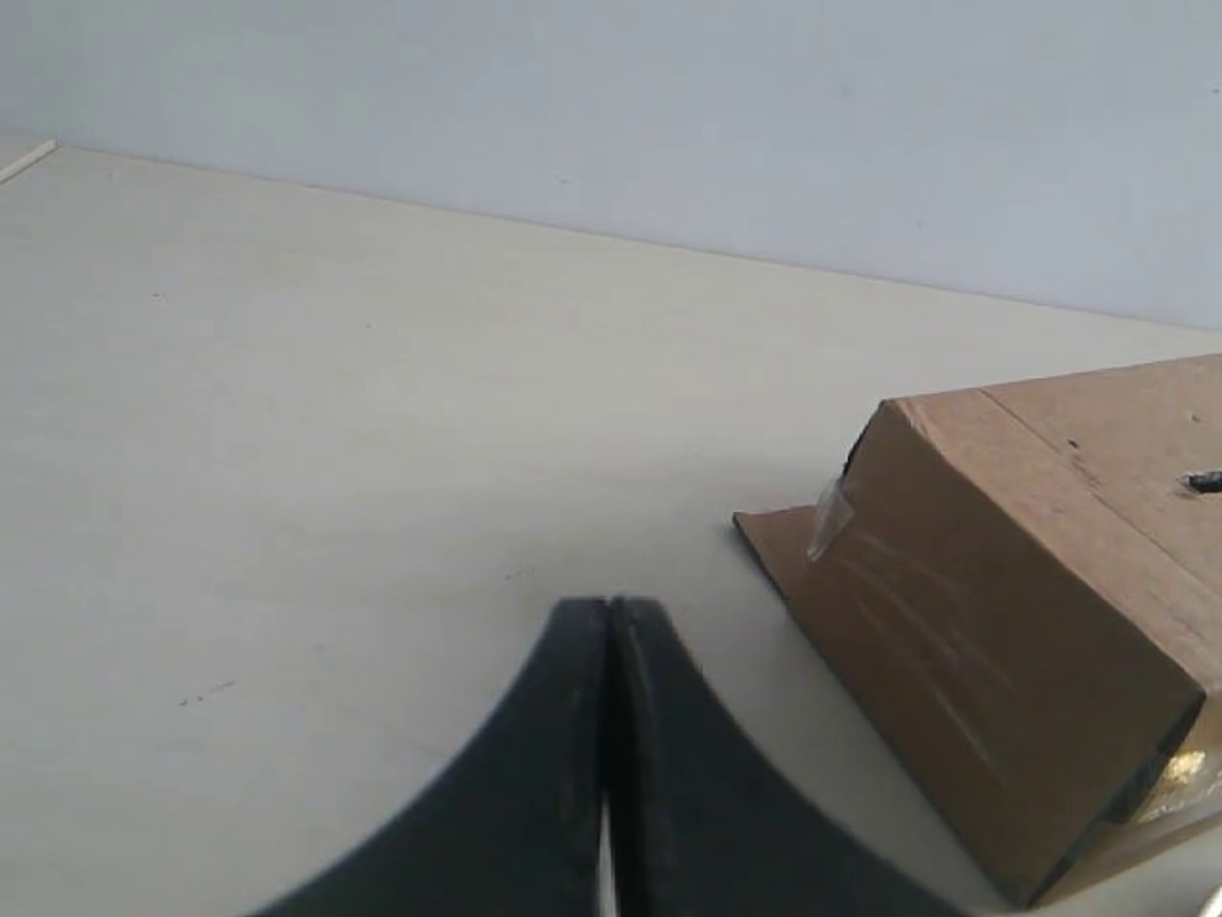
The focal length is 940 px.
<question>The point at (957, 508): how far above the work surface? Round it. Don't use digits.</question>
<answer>Ten centimetres.</answer>
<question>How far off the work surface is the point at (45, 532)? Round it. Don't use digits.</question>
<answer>Zero centimetres.</answer>
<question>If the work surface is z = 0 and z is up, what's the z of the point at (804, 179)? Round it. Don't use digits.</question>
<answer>Seven centimetres.</answer>
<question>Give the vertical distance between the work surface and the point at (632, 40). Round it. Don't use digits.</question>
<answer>Fourteen centimetres.</answer>
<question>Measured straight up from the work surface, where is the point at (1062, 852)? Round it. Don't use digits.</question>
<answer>Three centimetres.</answer>
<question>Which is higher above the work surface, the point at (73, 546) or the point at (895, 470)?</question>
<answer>The point at (895, 470).</answer>
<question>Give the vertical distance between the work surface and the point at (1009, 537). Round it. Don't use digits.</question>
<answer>Ten centimetres.</answer>
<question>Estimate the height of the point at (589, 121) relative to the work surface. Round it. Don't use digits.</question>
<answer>Eight centimetres.</answer>
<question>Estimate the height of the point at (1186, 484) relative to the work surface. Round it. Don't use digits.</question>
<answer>Ten centimetres.</answer>
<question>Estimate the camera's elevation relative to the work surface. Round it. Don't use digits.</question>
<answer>Twenty-seven centimetres.</answer>
